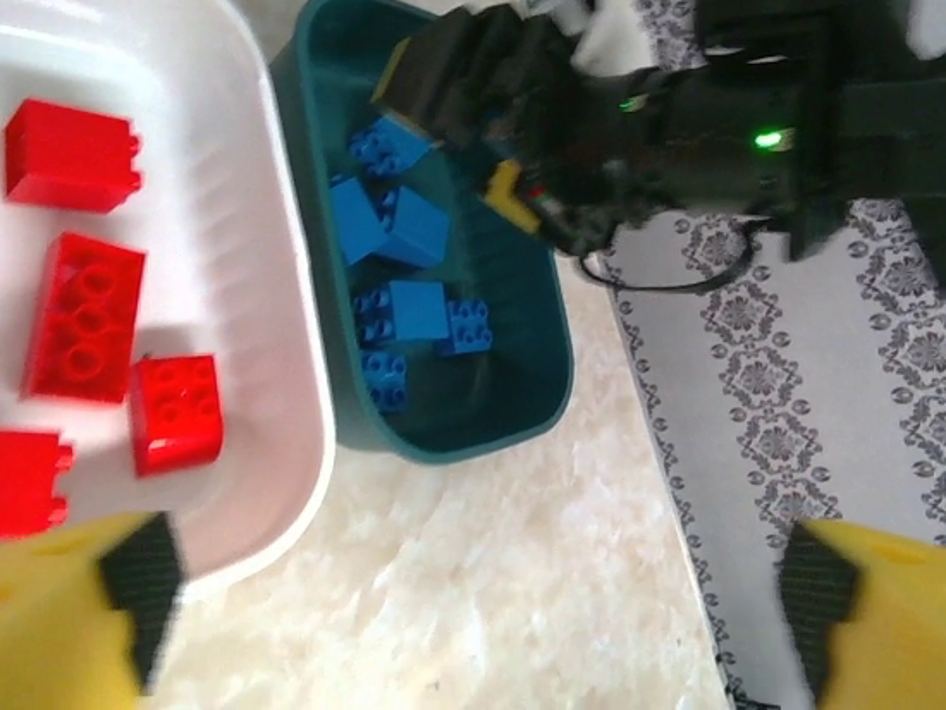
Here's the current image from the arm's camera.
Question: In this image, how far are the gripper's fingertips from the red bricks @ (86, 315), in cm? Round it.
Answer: around 23 cm

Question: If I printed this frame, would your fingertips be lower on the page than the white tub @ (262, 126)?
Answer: yes

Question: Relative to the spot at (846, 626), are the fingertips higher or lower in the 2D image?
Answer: higher

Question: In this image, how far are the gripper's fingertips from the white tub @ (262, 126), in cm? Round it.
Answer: around 24 cm

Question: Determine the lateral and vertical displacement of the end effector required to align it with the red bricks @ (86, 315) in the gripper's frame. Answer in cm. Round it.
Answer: left 15 cm, down 5 cm

